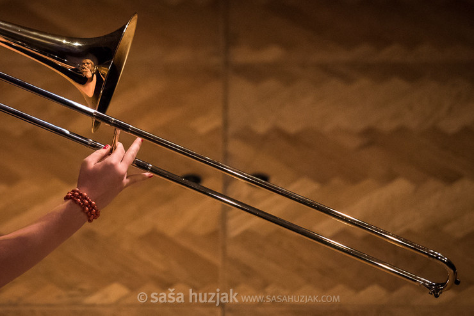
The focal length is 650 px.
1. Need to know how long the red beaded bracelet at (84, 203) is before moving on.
6cm.
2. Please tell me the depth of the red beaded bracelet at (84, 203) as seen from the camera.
107cm.
